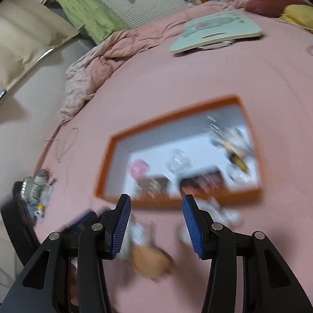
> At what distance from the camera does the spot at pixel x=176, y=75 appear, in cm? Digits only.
40.4
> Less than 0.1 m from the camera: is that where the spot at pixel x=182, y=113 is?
nope
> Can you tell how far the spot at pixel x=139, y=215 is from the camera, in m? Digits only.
0.234
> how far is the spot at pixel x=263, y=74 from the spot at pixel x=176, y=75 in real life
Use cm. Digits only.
25.8
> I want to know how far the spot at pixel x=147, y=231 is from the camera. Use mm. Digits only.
189
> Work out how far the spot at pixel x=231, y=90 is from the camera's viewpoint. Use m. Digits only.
0.255
